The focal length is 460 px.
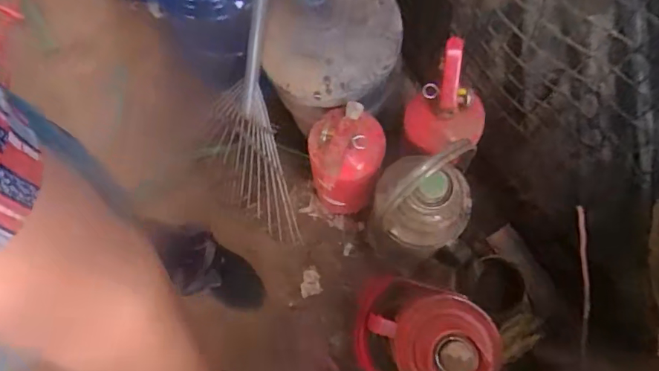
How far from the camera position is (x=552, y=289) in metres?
0.896

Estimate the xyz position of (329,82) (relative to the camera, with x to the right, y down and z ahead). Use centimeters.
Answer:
(0.0, -16.4, 73.3)

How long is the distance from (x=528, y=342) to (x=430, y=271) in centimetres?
24.7

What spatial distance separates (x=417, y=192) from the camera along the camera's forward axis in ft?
2.100

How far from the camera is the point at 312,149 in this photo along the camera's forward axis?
0.745m

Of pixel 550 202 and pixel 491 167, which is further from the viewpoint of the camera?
pixel 491 167

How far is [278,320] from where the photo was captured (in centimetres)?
99.6

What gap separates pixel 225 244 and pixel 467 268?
21.10 inches

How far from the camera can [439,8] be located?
0.884m

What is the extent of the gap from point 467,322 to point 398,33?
467mm

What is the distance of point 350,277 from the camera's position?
3.277 feet

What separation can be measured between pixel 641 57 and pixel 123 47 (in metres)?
1.272

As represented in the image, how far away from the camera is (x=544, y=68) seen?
747 millimetres

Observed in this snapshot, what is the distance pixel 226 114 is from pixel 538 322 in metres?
0.757

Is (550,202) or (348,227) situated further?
(348,227)

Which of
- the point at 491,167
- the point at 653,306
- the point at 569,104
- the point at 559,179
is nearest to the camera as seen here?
the point at 653,306

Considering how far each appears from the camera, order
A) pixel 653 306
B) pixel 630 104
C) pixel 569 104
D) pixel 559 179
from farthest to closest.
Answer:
pixel 559 179
pixel 569 104
pixel 630 104
pixel 653 306

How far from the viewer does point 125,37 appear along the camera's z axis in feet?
4.423

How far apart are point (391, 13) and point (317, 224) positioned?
49.0 centimetres

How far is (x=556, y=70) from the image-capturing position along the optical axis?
0.734 m

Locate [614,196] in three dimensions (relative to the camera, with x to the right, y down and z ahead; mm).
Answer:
(482, 19, 782)

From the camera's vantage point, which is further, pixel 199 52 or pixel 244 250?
pixel 244 250

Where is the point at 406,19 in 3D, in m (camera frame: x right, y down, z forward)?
(0.162, -0.349, 0.973)
